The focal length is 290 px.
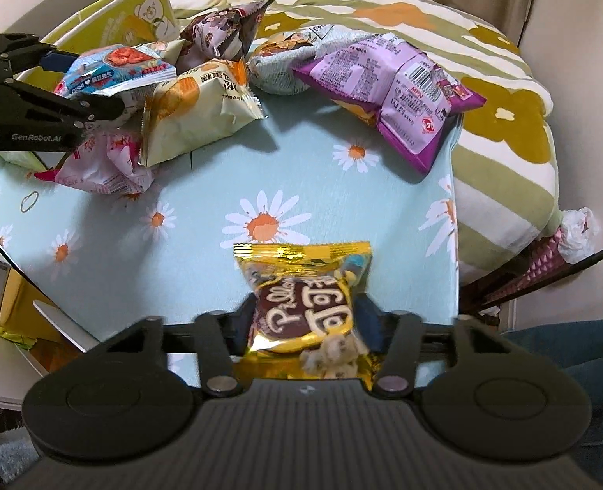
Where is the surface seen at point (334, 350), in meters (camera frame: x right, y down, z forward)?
(0.012, 0.038, 0.099)

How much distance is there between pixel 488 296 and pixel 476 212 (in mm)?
472

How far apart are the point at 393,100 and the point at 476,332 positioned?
0.547 ft

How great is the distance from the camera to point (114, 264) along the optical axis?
19.7cm

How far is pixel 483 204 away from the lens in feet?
1.461

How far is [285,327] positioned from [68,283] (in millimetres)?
213

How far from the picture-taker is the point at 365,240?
0.636ft

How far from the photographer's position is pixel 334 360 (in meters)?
0.098

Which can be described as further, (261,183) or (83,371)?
(261,183)

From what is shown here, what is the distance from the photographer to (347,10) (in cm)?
71.6

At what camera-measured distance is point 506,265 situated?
0.644 m

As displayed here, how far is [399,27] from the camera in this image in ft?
2.106

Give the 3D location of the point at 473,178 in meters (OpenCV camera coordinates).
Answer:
(0.306, -0.115, 0.443)

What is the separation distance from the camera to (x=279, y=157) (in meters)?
0.231

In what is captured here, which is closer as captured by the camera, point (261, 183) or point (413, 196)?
point (413, 196)

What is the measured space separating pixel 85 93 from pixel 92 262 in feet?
0.447

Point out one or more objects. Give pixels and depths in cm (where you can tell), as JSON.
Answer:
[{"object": "glossy yellow foil packet", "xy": [302, 299]}, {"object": "daisy-print tablecloth", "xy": [208, 178], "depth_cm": 22.6}]

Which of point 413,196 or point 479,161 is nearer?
point 413,196
